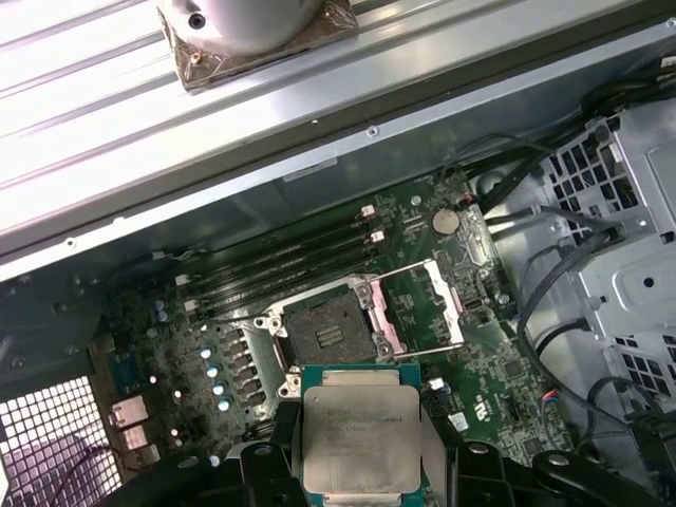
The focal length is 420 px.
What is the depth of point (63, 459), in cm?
24.0
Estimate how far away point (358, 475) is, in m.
0.150
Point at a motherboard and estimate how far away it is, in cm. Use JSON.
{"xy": [182, 369], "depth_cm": 32.0}
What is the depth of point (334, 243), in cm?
32.4
